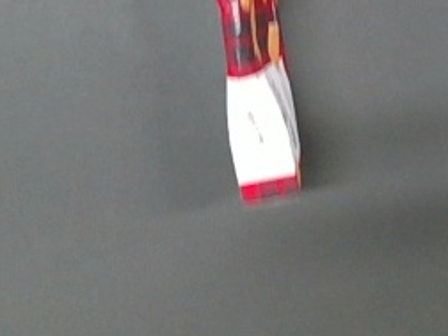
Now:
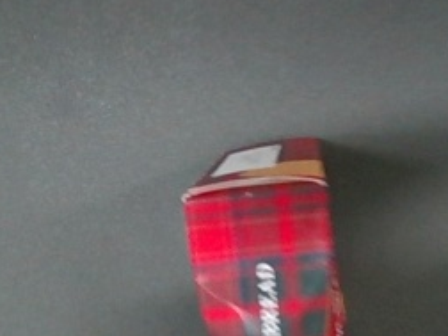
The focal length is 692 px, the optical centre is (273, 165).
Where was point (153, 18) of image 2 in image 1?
out of view
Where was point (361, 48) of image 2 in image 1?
out of view
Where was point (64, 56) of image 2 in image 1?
out of view
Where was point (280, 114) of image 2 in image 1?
out of view
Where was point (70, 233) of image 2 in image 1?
out of view
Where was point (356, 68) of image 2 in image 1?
out of view
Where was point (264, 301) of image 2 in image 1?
out of view
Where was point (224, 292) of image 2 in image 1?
out of view
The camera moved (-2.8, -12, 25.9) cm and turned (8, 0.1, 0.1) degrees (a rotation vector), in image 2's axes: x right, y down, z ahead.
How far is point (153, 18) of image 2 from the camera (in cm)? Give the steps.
Same point in image 1: out of view, so can't triangulate
Depth ≈ 29.1 cm
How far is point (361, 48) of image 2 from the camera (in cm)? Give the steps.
Same point in image 1: out of view, so can't triangulate
Depth ≈ 29.1 cm
